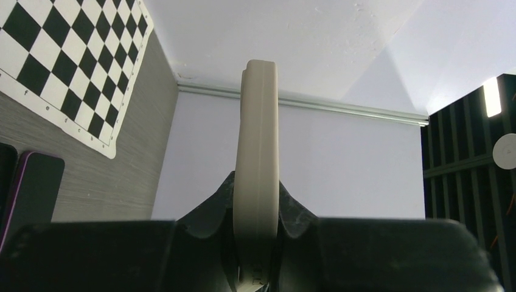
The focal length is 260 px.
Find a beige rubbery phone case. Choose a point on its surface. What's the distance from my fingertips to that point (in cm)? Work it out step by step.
Where the fingertips would meet: at (252, 179), depth ≈ 14.9 cm
Beige rubbery phone case: at (257, 170), depth ≈ 8.6 cm
Forward = object depth - fingertip depth = 8.6 - 14.9 = -6.3 cm
Right of the fingertips ≈ 0.3 cm
Down from the fingertips ≈ -1.1 cm
Straight-line distance = √(forward² + right² + down²) = √((-6.3)² + 0.3² + (-1.1)²) = 6.4 cm
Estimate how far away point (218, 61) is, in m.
0.796
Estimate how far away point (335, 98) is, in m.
0.947
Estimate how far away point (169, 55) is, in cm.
78.0
